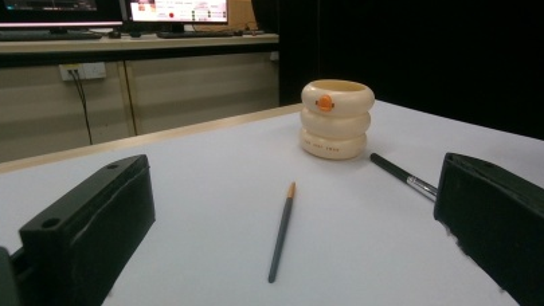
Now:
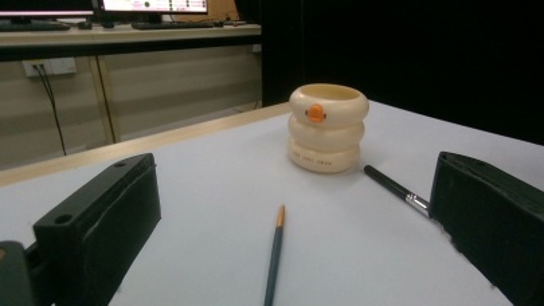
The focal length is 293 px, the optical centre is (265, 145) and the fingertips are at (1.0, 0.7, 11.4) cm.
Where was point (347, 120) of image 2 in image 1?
[353, 109]
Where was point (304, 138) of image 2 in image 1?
[314, 127]
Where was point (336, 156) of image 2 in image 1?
[344, 143]
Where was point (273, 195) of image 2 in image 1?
[284, 179]
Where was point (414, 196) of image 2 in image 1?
[414, 178]
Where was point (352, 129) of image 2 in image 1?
[358, 118]
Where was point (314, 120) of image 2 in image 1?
[324, 109]
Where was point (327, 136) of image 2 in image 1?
[335, 124]
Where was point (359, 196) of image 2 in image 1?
[364, 180]
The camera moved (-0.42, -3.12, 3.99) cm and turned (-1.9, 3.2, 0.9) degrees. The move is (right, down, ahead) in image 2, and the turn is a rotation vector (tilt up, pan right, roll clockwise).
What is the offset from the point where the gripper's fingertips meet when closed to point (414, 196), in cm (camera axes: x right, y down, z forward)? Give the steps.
Match in image 1: (414, 178)
Lens distortion: small
Corrected for the turn = (414, 178) rotated by (1.9, -3.2, -0.9) degrees = (394, 165)
Parallax in y = 165 - 196 = -31 px
Pixels from centre = 165 - 145 = 20 px
Depth = (focal length * move down - pixels from centre * move ahead) / parallax = (293 * (-3.12) - 20 * 3.99) / (-31) = (-914.16 - 79.8) / (-31) = -993.96 / (-31) = 32.1 cm
Right of the camera ≈ 16.5 cm
Down from the camera ≈ 5.7 cm
Offset = (right, down, depth) - fingertips = (16.5, 5.7, 32.1) - (1.0, 0.7, 11.4) = (15.5, 5.0, 20.7) cm
If I closed now, would that point be between the fingertips? no
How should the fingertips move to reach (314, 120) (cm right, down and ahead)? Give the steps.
Match in image 1: (324, 109)
Lens distortion: small
Corrected for the turn = (324, 109) rotated by (1.9, -3.2, -0.9) degrees = (307, 99)
Parallax in y = 99 - 120 = -21 px
Pixels from centre = 99 - 145 = -46 px
Depth = (focal length * move down - pixels from centre * move ahead) / parallax = (293 * (-3.12) - (-46) * 3.99) / (-21) = (-914.16 - (-183.54)) / (-21) = -730.62 / (-21) = 34.8 cm
Right of the camera = (x - centre x) * depth / focal length = (314 - 265) * 34.8 / 293 = 5.8 cm
Down from the camera = (y - centre y) * depth / focal length = (120 - 145) * 34.8 / 293 = -3.0 cm
Offset = (right, down, depth) - fingertips = (5.8, -3.0, 34.8) - (1.0, 0.7, 11.4) = (4.8, -3.7, 23.4) cm
If I closed now, would that point be between the fingertips? no
